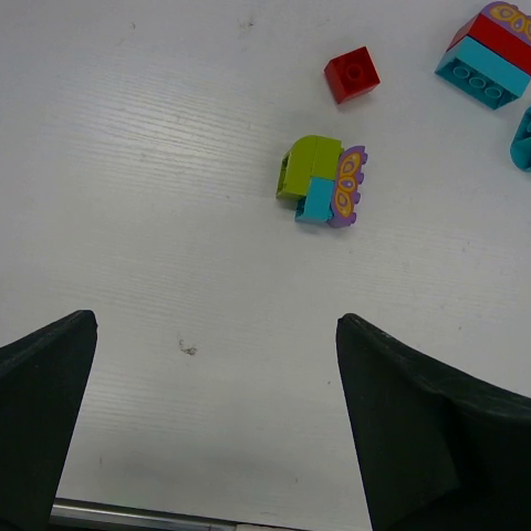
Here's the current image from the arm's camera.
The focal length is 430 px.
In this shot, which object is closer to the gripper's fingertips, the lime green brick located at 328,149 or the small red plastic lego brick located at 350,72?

the lime green brick

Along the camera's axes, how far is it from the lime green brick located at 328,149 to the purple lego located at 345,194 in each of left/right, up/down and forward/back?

right by 14 millimetres, down by 33 millimetres, forward by 2 millimetres

